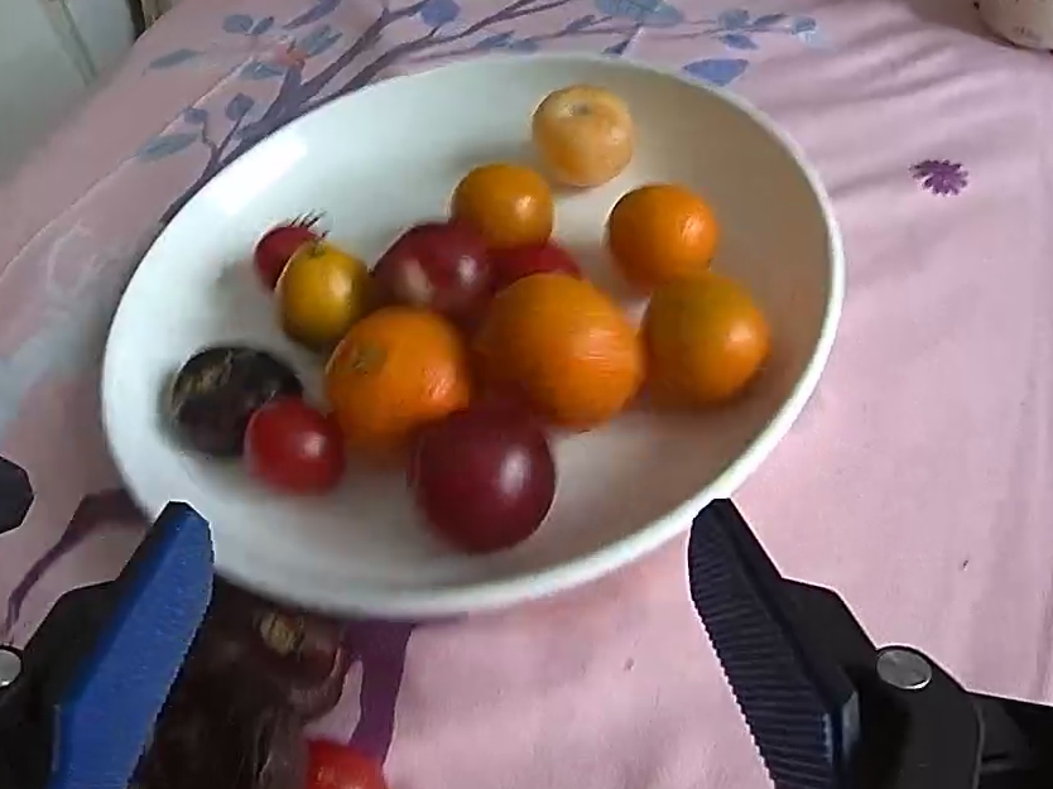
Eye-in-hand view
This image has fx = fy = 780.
Which is nearer the left edge of the frame, the small orange @ (662, 232) or the smaller orange @ (500, 198)?
(A) the smaller orange
(B) the small orange
A

Reading the image from its right edge, does the smaller orange @ (500, 198) come later than the small orange @ (662, 232)?
(A) no
(B) yes
B

